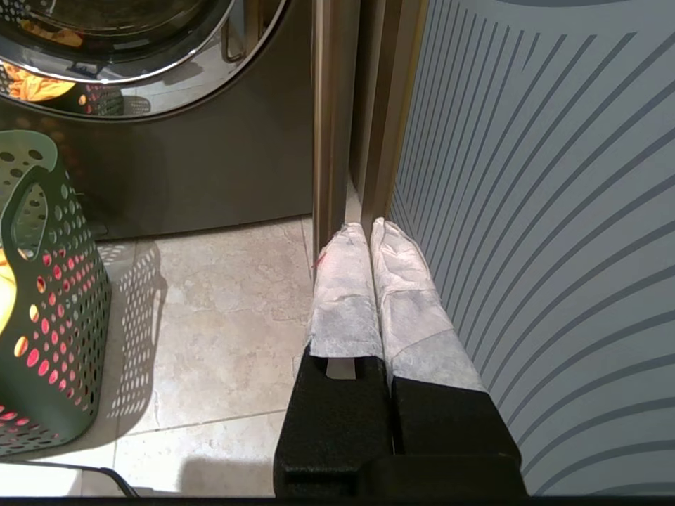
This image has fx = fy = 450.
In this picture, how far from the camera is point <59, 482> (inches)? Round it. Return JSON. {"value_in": 25}
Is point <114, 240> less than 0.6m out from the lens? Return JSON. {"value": false}
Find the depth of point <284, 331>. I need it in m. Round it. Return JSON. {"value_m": 0.80}
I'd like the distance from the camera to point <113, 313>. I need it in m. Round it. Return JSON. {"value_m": 0.81}
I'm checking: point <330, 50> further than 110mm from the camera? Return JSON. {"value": true}
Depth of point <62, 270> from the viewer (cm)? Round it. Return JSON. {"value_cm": 59}
